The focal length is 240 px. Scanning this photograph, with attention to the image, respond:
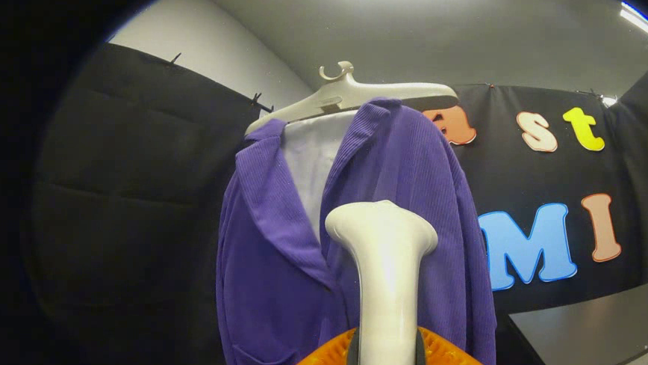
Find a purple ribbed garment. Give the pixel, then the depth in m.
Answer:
(407, 191), 0.244 m

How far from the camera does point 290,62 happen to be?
2.478m

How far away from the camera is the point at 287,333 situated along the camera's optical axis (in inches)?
9.17

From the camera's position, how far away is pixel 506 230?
633mm

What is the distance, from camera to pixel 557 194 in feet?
1.920

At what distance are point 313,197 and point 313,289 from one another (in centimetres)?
12.8

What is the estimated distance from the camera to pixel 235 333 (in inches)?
10.17

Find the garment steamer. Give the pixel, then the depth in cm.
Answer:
(385, 295), 11.4 cm

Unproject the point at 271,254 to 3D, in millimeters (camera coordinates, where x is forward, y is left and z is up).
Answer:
(273, 65, -93)

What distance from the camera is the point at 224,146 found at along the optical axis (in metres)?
1.032

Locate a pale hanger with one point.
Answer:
(347, 95)

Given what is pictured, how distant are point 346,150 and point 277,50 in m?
2.640

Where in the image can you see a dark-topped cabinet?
[617,334]

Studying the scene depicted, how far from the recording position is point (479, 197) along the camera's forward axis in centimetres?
72.6

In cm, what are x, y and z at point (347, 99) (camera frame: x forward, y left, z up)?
(39.1, -3.2, 15.9)

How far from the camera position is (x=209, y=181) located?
0.908 meters

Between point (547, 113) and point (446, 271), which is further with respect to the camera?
point (547, 113)

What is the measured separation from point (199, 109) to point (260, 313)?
1.010 metres

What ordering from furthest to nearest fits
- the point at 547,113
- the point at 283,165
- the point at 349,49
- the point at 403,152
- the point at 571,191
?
1. the point at 349,49
2. the point at 547,113
3. the point at 571,191
4. the point at 283,165
5. the point at 403,152

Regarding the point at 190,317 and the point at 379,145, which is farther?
the point at 190,317

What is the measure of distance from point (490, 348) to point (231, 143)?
117.7 centimetres
